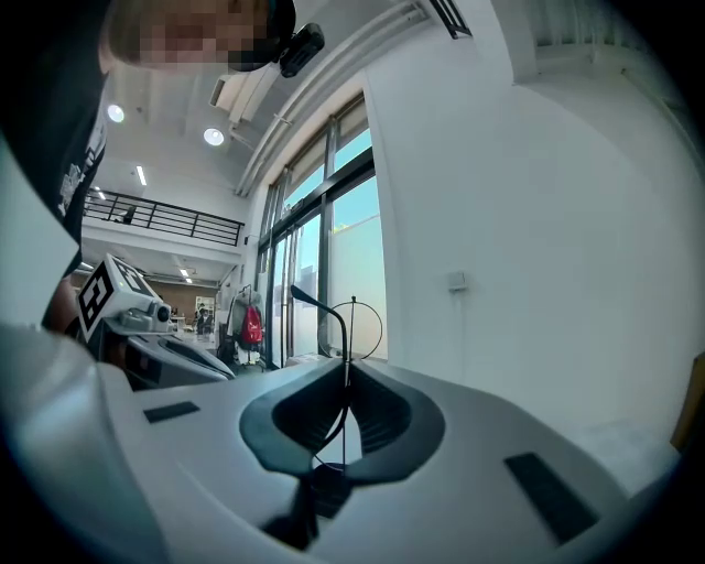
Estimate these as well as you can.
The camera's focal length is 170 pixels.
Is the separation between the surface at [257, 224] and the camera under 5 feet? No.
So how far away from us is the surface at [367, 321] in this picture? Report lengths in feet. 4.5 feet.
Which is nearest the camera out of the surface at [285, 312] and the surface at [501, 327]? The surface at [501, 327].
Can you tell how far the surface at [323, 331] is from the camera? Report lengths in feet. 5.4 feet.
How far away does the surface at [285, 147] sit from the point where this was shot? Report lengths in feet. 8.7 feet.
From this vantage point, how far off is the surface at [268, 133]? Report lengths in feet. 8.0 feet.
